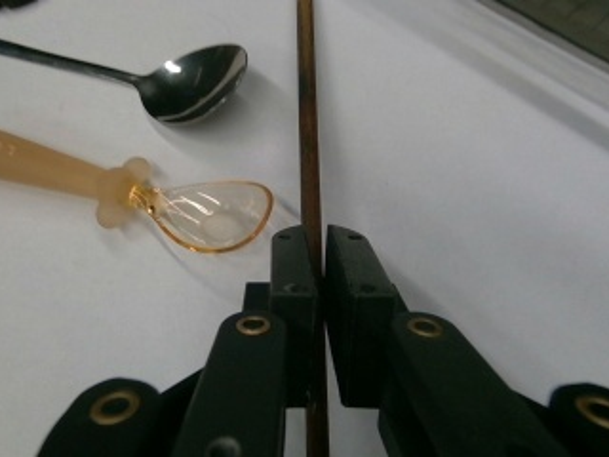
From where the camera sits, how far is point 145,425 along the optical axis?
0.050 metres

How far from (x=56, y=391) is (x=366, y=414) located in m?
0.088

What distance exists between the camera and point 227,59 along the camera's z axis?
138mm

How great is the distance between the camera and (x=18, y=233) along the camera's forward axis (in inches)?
5.31

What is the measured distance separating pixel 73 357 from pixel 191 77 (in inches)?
3.87

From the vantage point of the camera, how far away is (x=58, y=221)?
0.136 metres

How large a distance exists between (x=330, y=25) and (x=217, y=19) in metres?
0.048

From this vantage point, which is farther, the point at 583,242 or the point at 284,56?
the point at 284,56

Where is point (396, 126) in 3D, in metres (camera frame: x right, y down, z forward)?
(0.033, -0.037, 0.151)

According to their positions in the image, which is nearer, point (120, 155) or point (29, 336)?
point (29, 336)

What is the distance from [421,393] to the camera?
5.7cm

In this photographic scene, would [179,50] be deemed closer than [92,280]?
No

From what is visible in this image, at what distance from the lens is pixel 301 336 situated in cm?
7.3

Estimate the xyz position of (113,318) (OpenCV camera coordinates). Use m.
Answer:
(-0.059, 0.028, 0.123)

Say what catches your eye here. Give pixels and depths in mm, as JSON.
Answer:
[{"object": "chopstick", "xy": [305, 115], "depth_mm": 151}]

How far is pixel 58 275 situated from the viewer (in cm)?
12.9

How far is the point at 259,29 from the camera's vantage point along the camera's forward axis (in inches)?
6.75

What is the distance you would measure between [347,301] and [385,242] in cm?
6.1
